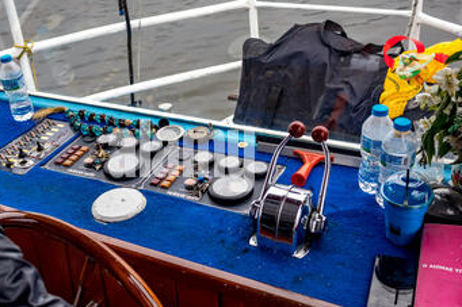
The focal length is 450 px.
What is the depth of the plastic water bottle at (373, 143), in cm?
132.6
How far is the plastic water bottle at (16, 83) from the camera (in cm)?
199.6
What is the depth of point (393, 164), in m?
1.236
